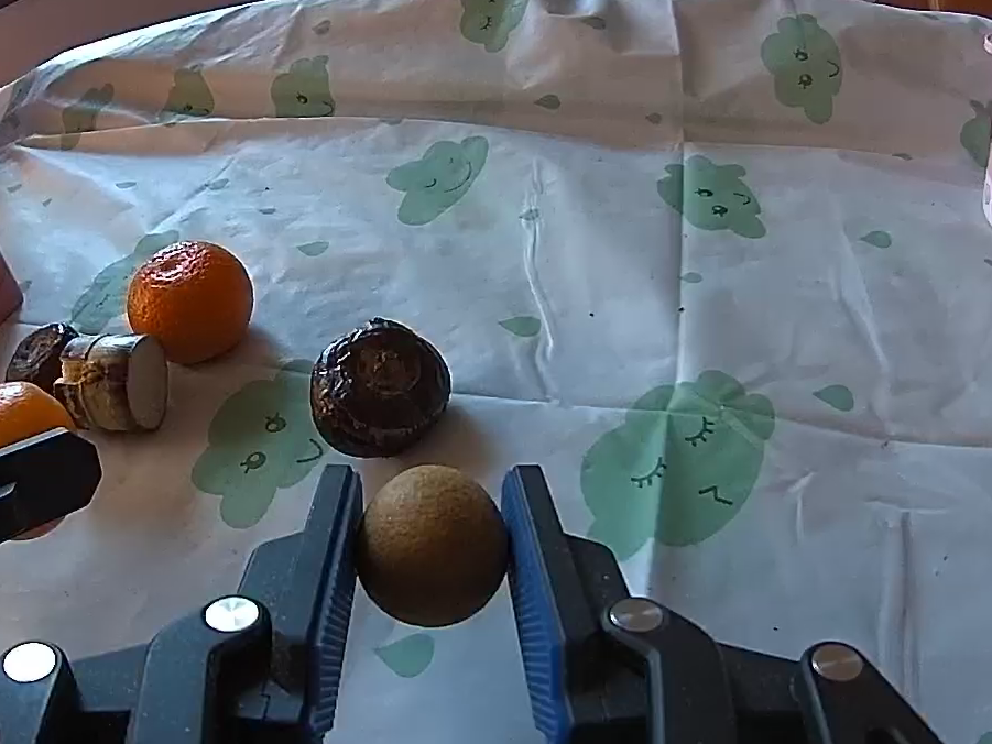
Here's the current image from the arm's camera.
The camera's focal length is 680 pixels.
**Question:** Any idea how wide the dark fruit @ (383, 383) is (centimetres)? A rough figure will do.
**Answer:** 4 cm

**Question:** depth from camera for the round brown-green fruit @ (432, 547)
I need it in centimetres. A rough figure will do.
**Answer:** 10 cm

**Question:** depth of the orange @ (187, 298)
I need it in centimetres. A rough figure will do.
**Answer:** 22 cm

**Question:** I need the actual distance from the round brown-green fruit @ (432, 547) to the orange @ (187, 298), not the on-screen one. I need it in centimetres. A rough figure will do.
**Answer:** 15 cm

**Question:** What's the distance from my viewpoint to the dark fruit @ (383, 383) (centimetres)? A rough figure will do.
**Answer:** 18 cm

